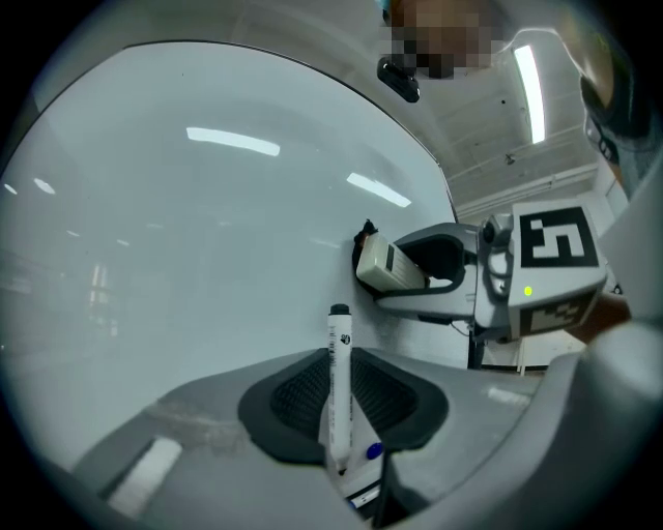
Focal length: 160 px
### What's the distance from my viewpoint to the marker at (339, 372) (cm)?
around 9.8 centimeters

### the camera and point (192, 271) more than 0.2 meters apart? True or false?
false

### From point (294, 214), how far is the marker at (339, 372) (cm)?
around 13.6 centimeters

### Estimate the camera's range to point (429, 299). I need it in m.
around 0.122 meters

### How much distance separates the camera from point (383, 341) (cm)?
around 16.9 centimeters

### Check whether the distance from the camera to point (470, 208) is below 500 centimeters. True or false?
true

